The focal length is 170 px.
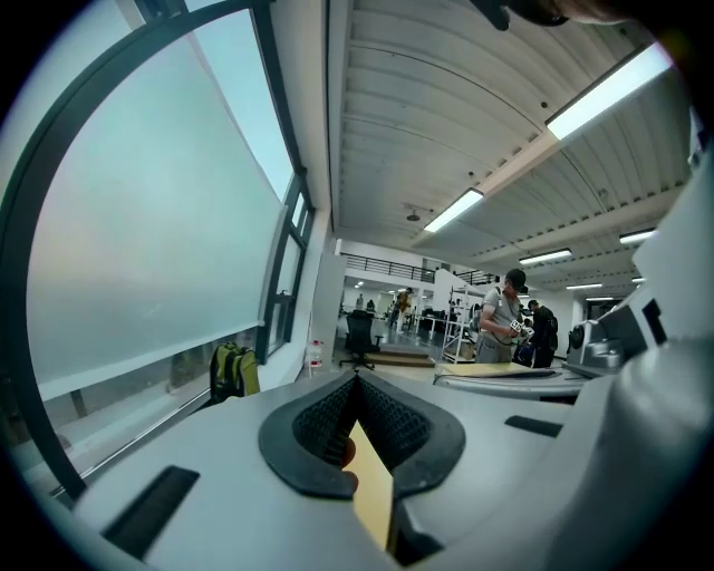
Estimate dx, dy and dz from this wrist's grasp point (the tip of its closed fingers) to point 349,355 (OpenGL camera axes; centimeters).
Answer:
(-12.1, -125.2, -315.3)

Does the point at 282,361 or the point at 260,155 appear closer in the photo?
the point at 260,155

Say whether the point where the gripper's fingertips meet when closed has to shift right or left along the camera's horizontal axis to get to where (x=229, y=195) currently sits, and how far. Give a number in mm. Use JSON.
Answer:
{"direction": "left", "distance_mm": 750}

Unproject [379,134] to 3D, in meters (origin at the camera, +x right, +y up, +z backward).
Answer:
(0.252, 1.613, -1.369)

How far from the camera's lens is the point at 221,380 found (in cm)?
74.2

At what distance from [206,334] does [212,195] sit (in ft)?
2.564

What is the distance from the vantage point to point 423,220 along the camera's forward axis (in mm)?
2906

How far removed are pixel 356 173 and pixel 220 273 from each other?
2071mm

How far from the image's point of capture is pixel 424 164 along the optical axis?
1.648 metres

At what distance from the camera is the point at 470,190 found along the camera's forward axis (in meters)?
1.457

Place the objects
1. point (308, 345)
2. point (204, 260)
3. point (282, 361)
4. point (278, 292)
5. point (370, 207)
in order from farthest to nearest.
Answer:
1. point (370, 207)
2. point (308, 345)
3. point (278, 292)
4. point (282, 361)
5. point (204, 260)

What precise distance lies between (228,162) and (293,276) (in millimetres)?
1784

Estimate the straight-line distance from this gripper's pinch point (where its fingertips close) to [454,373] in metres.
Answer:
1.298

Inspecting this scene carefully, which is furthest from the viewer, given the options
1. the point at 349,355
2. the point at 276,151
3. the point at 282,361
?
the point at 349,355

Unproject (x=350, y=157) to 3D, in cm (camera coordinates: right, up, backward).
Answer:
(-5.5, 162.9, -176.3)

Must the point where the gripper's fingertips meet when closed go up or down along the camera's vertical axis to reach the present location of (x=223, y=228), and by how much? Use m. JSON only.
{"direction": "up", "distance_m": 0.421}

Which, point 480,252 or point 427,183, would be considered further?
point 480,252

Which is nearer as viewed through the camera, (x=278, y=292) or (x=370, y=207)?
(x=278, y=292)

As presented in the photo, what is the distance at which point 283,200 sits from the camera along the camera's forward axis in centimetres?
158.8

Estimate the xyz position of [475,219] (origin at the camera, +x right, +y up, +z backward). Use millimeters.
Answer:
(2082, 1235, -2438)

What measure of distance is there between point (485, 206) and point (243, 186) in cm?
302.1

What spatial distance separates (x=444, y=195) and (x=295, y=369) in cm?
306.0

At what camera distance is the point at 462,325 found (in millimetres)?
3418

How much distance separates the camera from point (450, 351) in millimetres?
3874

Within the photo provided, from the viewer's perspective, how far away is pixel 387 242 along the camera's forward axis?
3.827 metres

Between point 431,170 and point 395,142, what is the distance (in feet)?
1.890

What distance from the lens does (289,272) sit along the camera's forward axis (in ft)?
7.112
